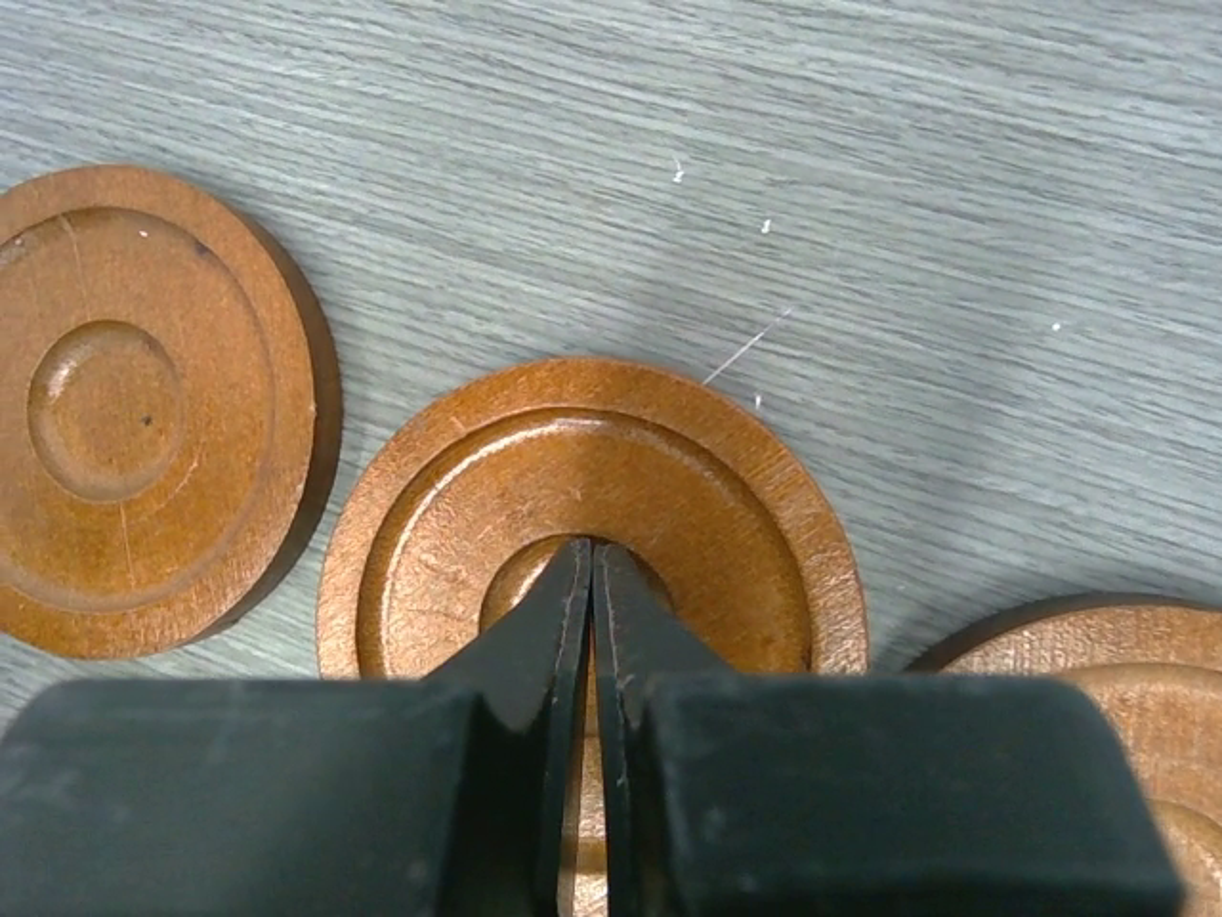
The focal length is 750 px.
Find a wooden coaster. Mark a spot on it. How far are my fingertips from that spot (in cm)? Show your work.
Where the fingertips would meet: pixel (589, 557), depth ~ 14.9 cm
Wooden coaster: pixel (172, 373), depth ~ 16.7 cm
Ahead = object depth - fingertip depth = 16.7 - 14.9 = 1.8 cm
Right of the fingertips ~ -9.4 cm
Down from the fingertips ~ -3.9 cm
Total distance = sqrt(ahead**2 + right**2 + down**2) = sqrt(1.8**2 + (-9.4)**2 + (-3.9)**2) = 10.3 cm
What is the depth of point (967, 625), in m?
0.143
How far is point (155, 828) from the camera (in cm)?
3.1
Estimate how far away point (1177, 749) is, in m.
0.128
